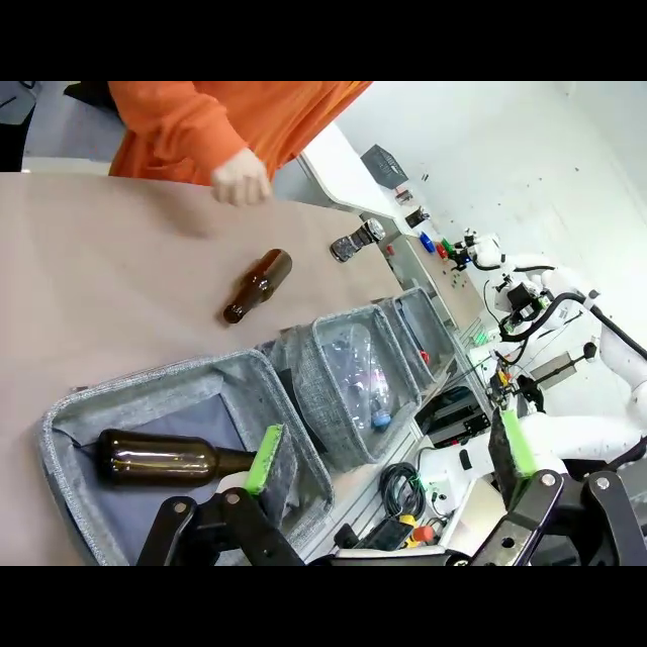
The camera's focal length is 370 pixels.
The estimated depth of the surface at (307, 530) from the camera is 36 cm.
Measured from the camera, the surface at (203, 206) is 61 cm away.
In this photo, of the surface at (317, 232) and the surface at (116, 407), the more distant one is the surface at (317, 232).
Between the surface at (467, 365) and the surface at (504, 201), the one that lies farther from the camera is the surface at (504, 201).
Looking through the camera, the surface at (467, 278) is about 268 cm away.
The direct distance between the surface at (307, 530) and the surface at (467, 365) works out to 173 cm.
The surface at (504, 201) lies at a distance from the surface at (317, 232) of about 278 cm.
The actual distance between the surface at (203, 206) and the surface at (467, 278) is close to 247 cm.
